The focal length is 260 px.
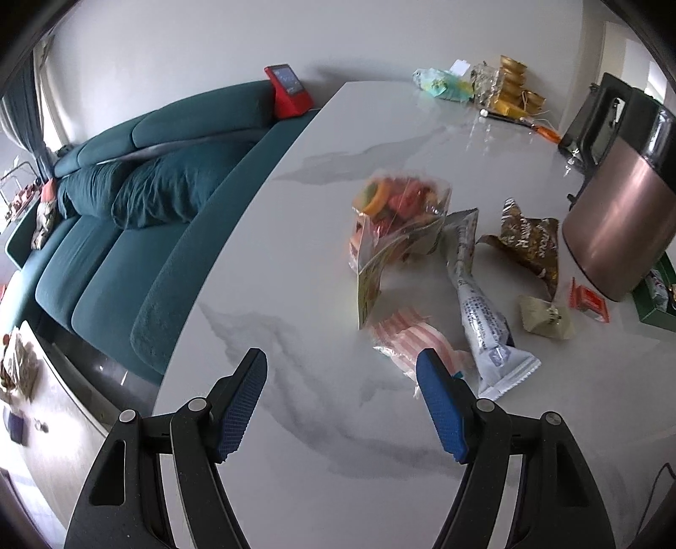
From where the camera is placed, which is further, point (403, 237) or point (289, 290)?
point (289, 290)

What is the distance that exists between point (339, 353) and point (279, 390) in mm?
48

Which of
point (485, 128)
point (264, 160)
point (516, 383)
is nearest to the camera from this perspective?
point (516, 383)

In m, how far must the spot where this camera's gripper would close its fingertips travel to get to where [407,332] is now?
0.057

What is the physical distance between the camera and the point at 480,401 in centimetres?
7.2

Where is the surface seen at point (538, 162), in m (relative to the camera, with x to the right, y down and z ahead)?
(0.393, -0.243, 0.359)

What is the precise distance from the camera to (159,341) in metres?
0.304

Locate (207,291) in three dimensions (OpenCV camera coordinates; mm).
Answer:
(-112, 6, 199)

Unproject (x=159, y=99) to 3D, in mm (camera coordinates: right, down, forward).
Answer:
(-932, -958, 825)

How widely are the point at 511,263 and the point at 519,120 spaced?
63.0cm

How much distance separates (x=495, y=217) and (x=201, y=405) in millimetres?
310

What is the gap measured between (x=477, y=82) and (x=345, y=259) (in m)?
0.710

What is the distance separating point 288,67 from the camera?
672 mm

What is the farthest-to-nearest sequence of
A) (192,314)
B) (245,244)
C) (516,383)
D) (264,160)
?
(264,160) > (245,244) > (192,314) > (516,383)

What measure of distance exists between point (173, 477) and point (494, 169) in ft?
1.672

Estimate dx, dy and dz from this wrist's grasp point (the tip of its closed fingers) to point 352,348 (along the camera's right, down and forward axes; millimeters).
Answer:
(9, 8, 42)

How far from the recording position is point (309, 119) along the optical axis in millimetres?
682

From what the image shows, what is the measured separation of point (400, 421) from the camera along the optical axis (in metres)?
0.143

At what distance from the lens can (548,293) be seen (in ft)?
0.631

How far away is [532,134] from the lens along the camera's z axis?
0.460 m

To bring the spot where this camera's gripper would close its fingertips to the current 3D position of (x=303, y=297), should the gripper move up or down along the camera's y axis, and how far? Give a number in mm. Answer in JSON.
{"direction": "up", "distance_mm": 25}

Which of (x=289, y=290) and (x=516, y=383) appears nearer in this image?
(x=516, y=383)

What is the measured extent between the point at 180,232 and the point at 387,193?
2.795ft

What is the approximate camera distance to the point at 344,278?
0.204 meters

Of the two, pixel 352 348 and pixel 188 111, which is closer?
pixel 352 348

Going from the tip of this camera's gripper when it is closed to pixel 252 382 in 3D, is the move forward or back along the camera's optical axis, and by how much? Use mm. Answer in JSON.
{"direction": "back", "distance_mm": 34}

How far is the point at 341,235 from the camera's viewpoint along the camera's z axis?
23.1 centimetres
